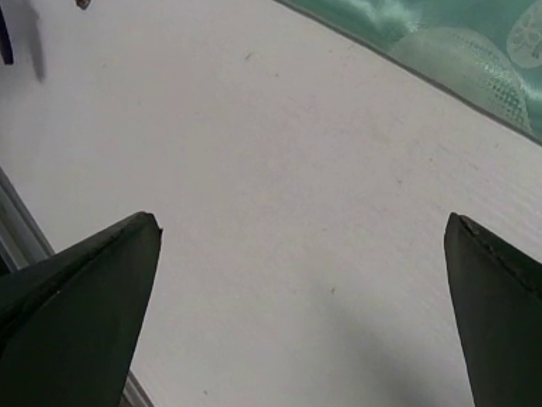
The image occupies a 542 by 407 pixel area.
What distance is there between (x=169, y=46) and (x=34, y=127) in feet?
0.541

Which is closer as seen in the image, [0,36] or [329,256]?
[329,256]

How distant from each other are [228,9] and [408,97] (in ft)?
0.465

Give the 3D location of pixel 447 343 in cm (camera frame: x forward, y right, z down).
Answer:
(23.6, 7.6, 6.0)

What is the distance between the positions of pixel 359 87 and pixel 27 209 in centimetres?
30.9

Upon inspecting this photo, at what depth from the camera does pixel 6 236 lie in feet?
1.567

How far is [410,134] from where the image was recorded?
0.837ft

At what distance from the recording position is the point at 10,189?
484 mm

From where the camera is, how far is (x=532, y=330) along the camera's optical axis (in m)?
0.087

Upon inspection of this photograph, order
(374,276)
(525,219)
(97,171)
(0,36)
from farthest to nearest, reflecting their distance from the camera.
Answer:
1. (0,36)
2. (97,171)
3. (374,276)
4. (525,219)

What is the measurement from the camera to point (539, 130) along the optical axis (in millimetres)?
215

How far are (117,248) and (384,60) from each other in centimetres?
18.6

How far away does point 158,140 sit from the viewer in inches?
14.58

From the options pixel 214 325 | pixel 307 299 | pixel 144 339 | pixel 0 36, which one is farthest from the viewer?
pixel 0 36

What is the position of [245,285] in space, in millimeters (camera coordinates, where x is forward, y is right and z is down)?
(311, -13, 44)

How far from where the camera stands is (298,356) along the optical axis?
285mm

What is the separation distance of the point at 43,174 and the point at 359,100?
28.8cm

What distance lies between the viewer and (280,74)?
12.14 inches

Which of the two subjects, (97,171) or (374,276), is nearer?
(374,276)

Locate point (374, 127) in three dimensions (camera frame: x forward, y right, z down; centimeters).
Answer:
(26.7, 5.1, -3.7)

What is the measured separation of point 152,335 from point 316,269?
12.8cm

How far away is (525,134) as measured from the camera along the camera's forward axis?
0.221m
